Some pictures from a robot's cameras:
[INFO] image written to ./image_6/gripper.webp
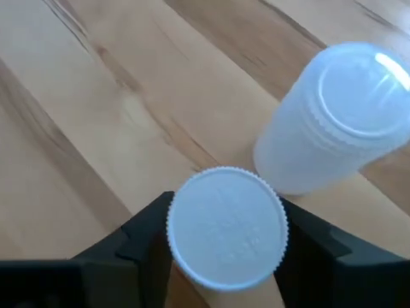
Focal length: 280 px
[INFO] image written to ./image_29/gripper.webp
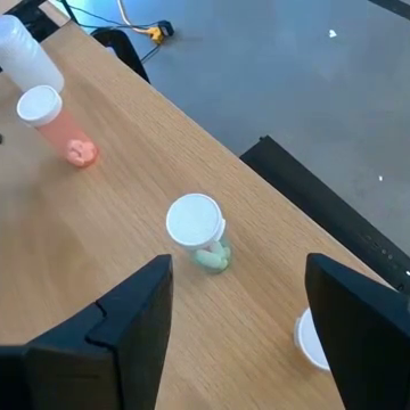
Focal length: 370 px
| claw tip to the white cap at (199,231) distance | 0.065 meters |
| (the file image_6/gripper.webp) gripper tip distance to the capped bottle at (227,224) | 0.051 meters |
